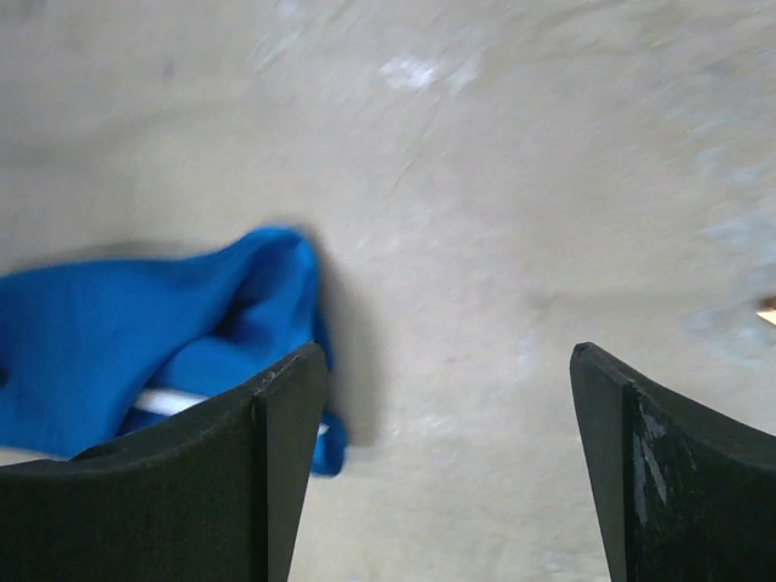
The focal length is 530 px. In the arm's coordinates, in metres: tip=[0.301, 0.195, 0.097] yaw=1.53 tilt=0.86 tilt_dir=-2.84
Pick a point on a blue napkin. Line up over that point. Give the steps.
Blue napkin: pixel (95, 327)
Going straight down, the gripper lands at: (523, 314)
Offset right in the image ≈ -0.218 m
Offset up in the image ≈ -0.012 m
Image right, in the arm's axes = (cos(yaw), sin(yaw)) = (cos(1.53), sin(1.53)) = (0.041, 0.999)
Image up, in the arm's axes = (-sin(yaw), cos(yaw)) = (-0.999, 0.041)
Move = offset right * image right + offset up * image up = -0.218 * (0.041, 0.999) + (-0.012) * (-0.999, 0.041) = (0.003, -0.218) m
Target = tip + move = (0.301, 0.195) + (0.003, -0.218) = (0.304, -0.023) m
Distance to move = sqrt(0.003^2 + (-0.218)^2) = 0.218 m
Lined up already (within 0.02 m)? 0.218 >= 0.02, so no
